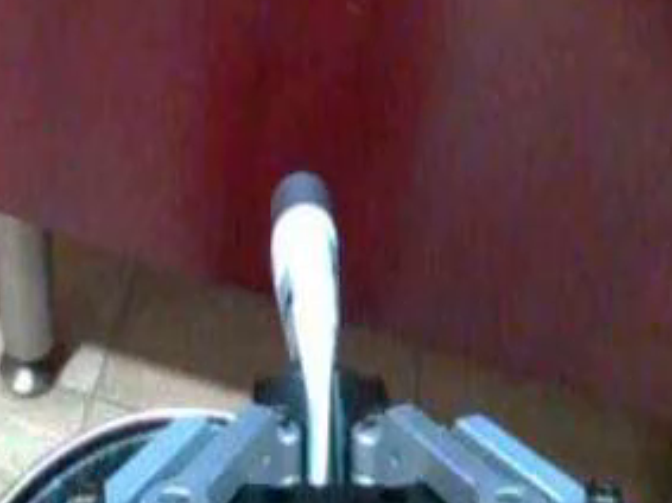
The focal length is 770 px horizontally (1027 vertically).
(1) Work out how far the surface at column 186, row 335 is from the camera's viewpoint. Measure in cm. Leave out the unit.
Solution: 77.7
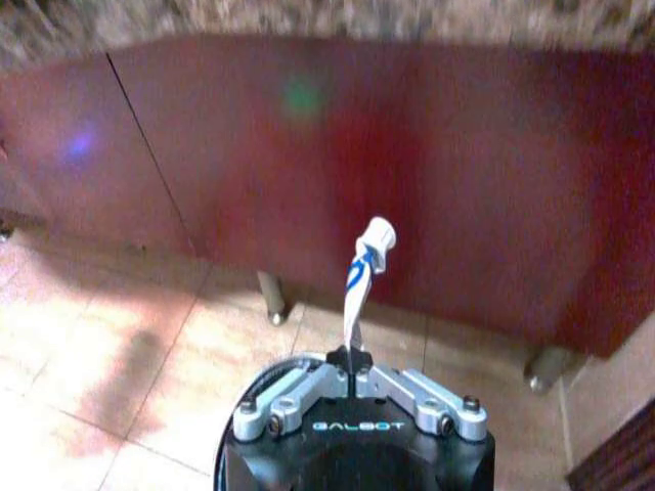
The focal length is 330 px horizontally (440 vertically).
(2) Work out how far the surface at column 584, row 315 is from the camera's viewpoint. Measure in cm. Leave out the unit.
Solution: 49.6
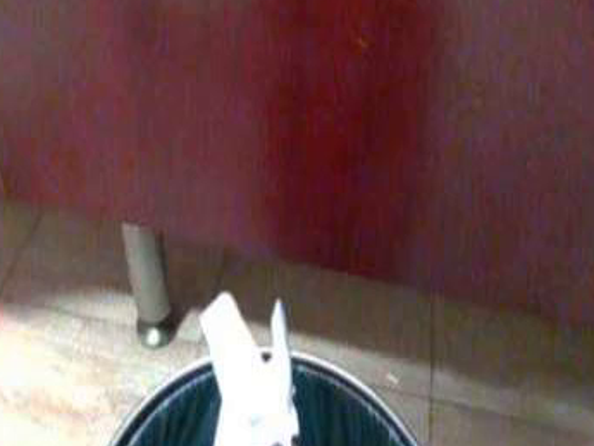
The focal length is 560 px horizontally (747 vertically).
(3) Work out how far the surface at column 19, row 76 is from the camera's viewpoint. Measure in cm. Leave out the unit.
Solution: 50.0
